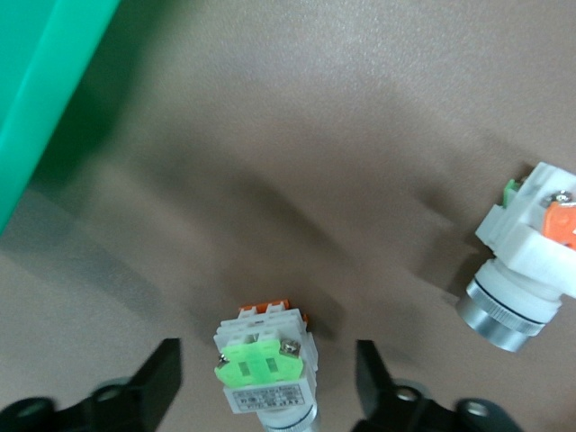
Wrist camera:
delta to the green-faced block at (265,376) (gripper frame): 0.1 cm left, 0.3 cm down and 1.6 cm back
